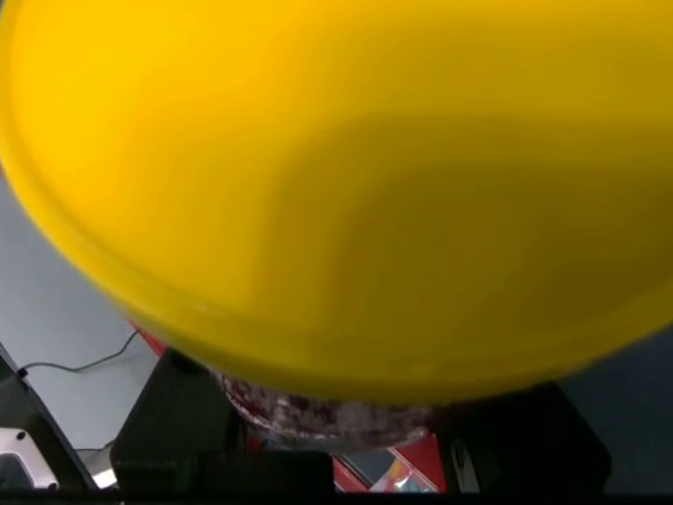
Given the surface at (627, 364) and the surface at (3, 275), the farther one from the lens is the surface at (3, 275).
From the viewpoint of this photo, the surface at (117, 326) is 1.26m away.
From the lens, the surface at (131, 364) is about 1.20m away.
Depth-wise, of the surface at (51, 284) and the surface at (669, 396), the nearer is the surface at (669, 396).
